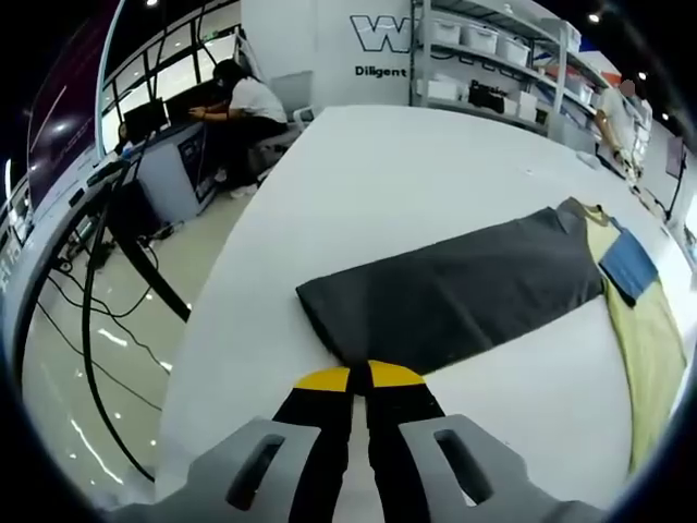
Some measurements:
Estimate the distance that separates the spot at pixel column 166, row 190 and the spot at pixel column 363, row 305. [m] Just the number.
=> 1.968
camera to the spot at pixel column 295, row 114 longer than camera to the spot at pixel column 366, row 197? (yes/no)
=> yes
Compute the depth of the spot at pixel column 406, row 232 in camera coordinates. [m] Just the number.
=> 0.212
